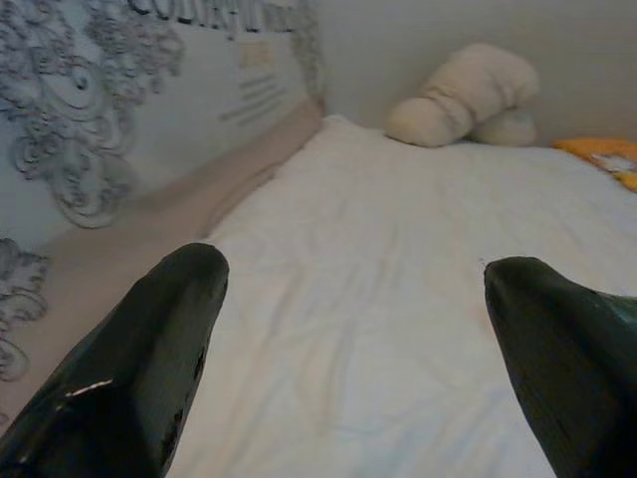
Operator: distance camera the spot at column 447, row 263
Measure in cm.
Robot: I'd say 52.0 centimetres.
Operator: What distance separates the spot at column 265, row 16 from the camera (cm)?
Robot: I'd say 82.1 centimetres.
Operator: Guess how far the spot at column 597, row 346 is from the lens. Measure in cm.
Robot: It's roughly 6.4 centimetres from the lens.
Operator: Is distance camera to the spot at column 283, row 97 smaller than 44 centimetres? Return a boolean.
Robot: false
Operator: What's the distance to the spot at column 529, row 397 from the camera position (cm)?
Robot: I'd say 8.3 centimetres.
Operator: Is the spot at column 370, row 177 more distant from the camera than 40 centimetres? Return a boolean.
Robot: true
